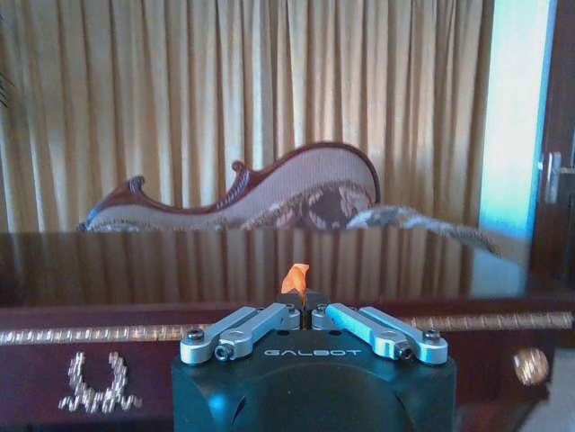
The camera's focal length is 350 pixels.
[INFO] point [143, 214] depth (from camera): 191.7 centimeters
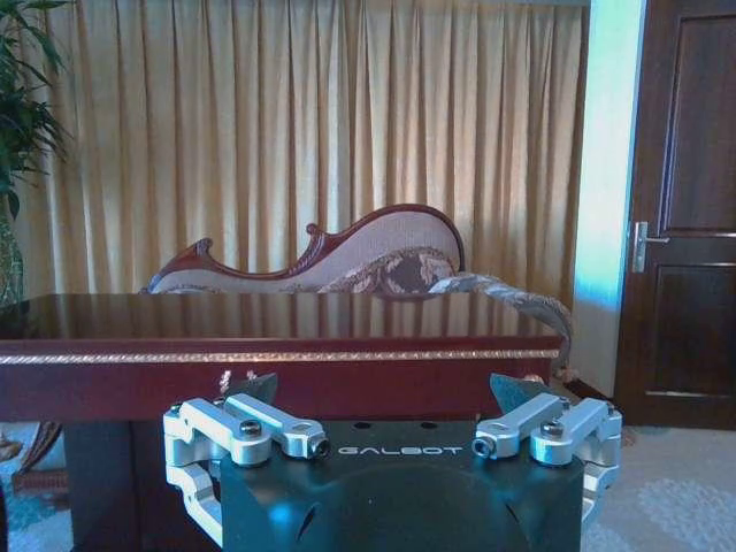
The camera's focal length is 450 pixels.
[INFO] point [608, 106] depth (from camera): 230.8 centimeters
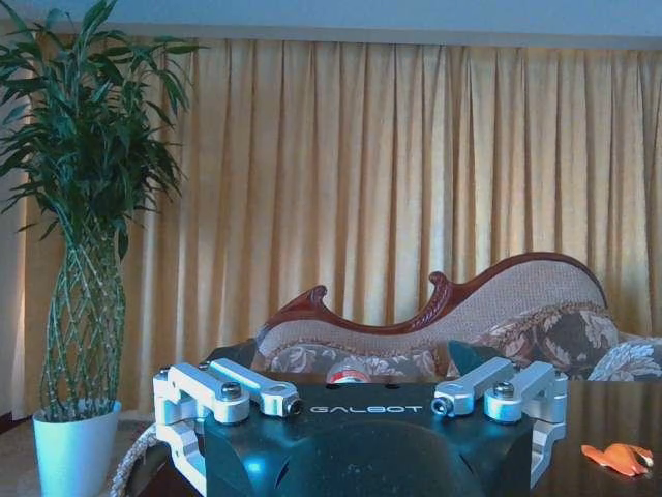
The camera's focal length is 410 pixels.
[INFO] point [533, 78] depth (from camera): 252.2 centimeters
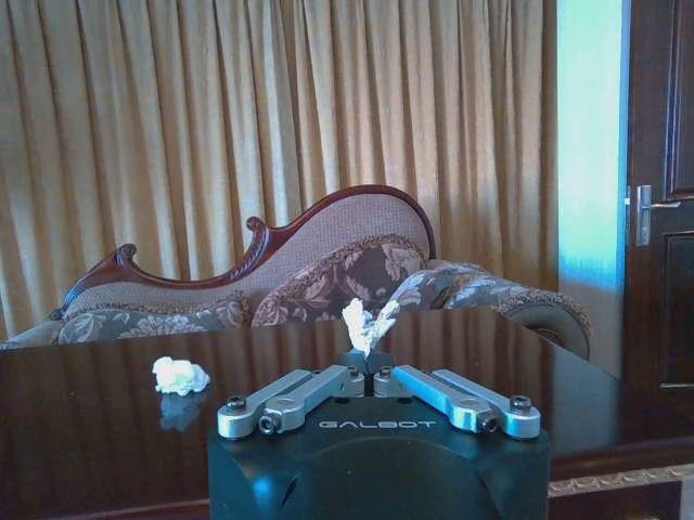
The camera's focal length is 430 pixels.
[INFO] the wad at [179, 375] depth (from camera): 48.8 centimeters
